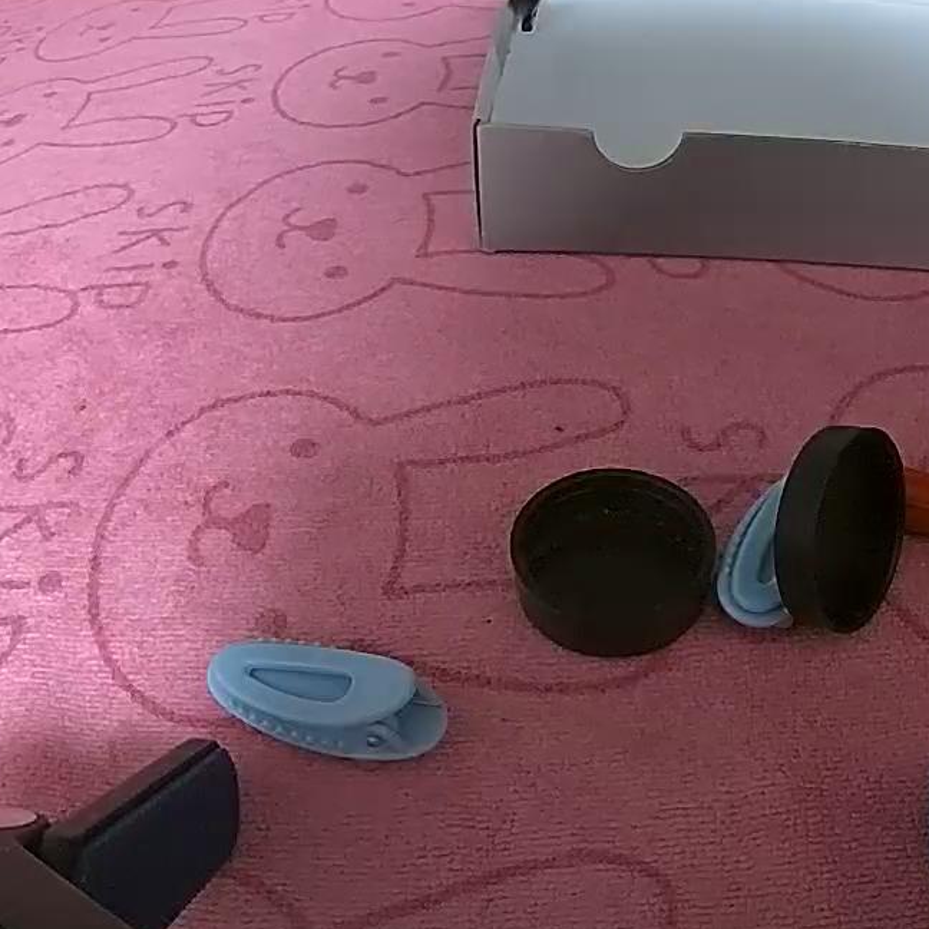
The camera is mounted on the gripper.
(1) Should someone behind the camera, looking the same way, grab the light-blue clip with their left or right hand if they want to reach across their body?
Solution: Left
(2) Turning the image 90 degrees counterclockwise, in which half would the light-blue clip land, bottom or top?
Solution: Top
